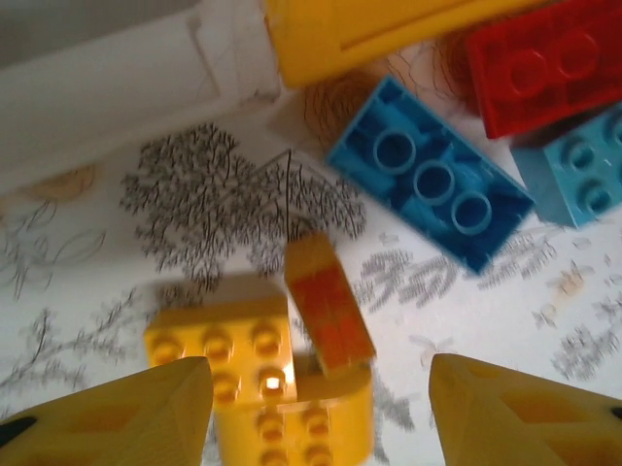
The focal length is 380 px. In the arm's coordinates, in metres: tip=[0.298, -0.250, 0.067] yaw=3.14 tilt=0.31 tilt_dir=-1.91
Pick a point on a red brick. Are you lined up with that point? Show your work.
Red brick: pixel (549, 64)
Where the gripper would land: (317, 353)
Gap right in the picture ≈ 0.074 m
Gap up in the picture ≈ 0.079 m
Picture right, in the arm's axes = (cos(yaw), sin(yaw)) = (cos(3.14), sin(3.14)) = (-1.000, 0.002)
Picture up, in the arm's axes = (-sin(yaw), cos(yaw)) = (-0.002, -1.000)
Move = gap right × picture right + gap up × picture up = 0.074 × (-1.000, 0.002) + 0.079 × (-0.002, -1.000) = (-0.074, -0.079) m
Goal = tip + move = (0.298, -0.250) + (-0.074, -0.079) = (0.224, -0.329) m
Distance to move = √((-0.074)² + (-0.079)²) = 0.108 m
Lined up (within 0.02 m)? 0.108 ≥ 0.02, so no
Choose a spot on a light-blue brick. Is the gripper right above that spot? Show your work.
Light-blue brick: pixel (584, 181)
Where the gripper would land: (317, 353)
Gap right in the picture ≈ 0.092 m
Gap up in the picture ≈ 0.044 m
Picture right, in the arm's axes = (cos(yaw), sin(yaw)) = (cos(3.14), sin(3.14)) = (-1.000, 0.002)
Picture up, in the arm's axes = (-sin(yaw), cos(yaw)) = (-0.002, -1.000)
Move = gap right × picture right + gap up × picture up = 0.092 × (-1.000, 0.002) + 0.044 × (-0.002, -1.000) = (-0.092, -0.044) m
Goal = tip + move = (0.298, -0.250) + (-0.092, -0.044) = (0.206, -0.294) m
Distance to move = √((-0.092)² + (-0.044)²) = 0.102 m
Lined up (within 0.02 m)? 0.102 ≥ 0.02, so no
